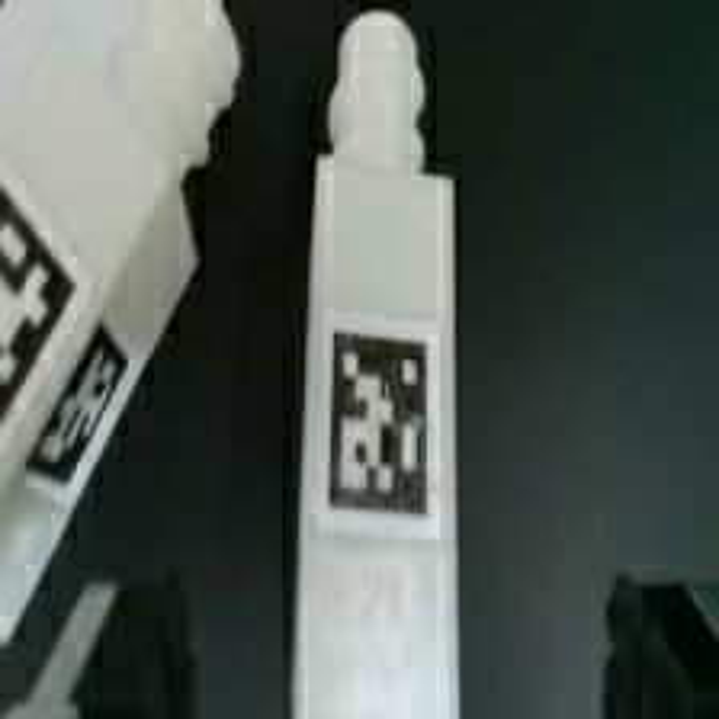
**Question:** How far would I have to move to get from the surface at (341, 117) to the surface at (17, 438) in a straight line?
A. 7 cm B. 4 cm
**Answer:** A

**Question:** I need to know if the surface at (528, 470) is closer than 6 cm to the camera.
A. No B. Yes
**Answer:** A

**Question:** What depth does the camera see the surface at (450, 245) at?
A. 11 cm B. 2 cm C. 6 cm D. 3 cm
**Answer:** A

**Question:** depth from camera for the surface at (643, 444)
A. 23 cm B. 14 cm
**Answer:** B

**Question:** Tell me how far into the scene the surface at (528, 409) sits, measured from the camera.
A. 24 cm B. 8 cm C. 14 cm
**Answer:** C

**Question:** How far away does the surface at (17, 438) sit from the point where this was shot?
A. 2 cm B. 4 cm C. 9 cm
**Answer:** C

